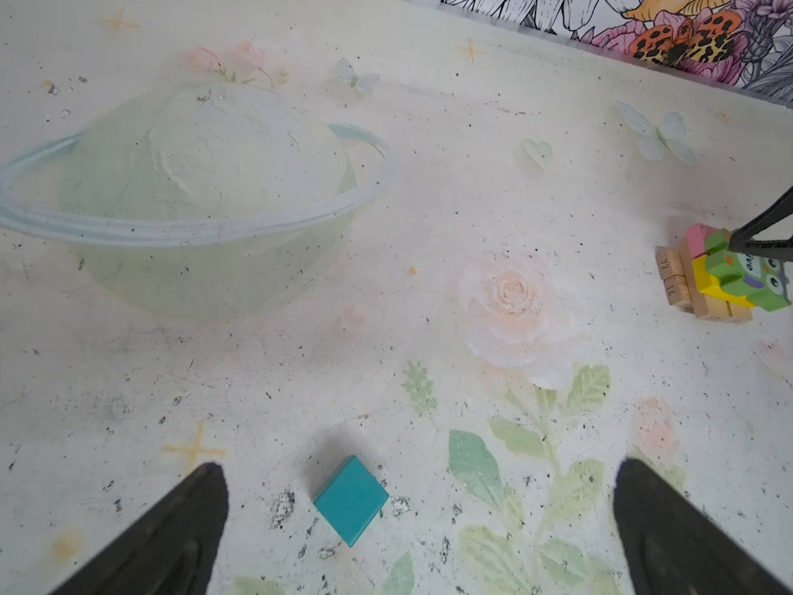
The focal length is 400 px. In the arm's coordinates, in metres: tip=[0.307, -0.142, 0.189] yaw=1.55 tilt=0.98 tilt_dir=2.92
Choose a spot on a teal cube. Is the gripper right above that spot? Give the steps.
Teal cube: pixel (352, 498)
Where the gripper would land: (343, 488)
Gap right in the image ≈ 0.005 m
Gap up in the image ≈ -0.004 m
Image right, in the arm's axes = (cos(yaw), sin(yaw)) = (cos(1.55), sin(1.55)) = (0.021, 1.000)
Image up, in the arm's axes = (-sin(yaw), cos(yaw)) = (-1.000, 0.021)
Move = gap right × image right + gap up × image up = 0.005 × (0.021, 1.000) + (-0.004) × (-1.000, 0.021) = (0.004, 0.005) m
Goal = tip + move = (0.307, -0.142) + (0.004, 0.005) = (0.311, -0.137) m
Length of the move = √(0.004² + 0.005²) = 0.006 m
Lined up (within 0.02 m)? 0.006 < 0.02, so yes
